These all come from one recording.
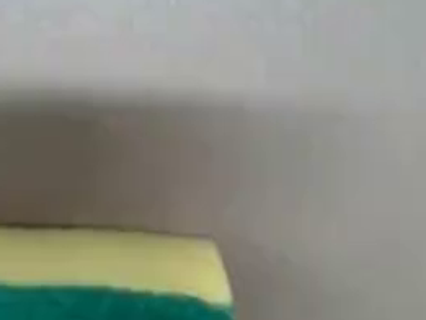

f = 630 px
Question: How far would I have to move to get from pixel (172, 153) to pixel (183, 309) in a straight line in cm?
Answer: 4.1 cm.

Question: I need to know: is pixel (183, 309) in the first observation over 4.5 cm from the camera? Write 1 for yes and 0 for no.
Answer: 1

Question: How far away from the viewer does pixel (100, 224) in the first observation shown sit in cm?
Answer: 13.9 cm.

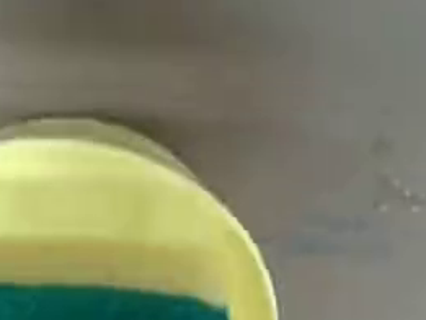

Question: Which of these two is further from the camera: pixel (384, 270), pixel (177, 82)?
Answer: Pixel (384, 270).

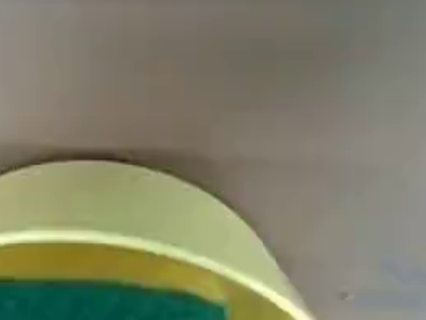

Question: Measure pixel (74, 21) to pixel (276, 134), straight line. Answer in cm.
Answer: 5.0 cm.

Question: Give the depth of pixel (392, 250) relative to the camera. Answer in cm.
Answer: 16.4 cm.

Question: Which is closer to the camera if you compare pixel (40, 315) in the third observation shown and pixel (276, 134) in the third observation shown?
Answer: Pixel (40, 315) in the third observation shown.

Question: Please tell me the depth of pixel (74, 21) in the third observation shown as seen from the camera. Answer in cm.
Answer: 12.7 cm.

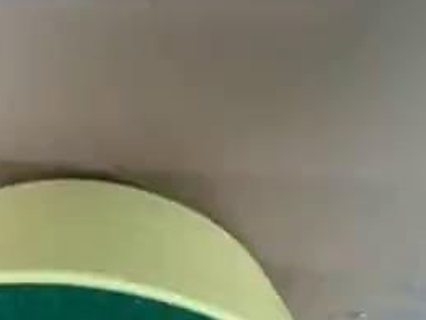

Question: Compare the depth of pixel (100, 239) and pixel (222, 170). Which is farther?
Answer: Pixel (222, 170).

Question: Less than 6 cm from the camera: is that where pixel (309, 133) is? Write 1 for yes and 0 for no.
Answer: 0

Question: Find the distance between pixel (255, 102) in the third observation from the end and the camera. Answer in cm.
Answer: 18.9 cm.

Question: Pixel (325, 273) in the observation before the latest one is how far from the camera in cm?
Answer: 16.6 cm.

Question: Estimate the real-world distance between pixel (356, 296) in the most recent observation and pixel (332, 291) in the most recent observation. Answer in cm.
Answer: 0.6 cm.

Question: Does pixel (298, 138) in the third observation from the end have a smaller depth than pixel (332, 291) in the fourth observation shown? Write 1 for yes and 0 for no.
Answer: 0

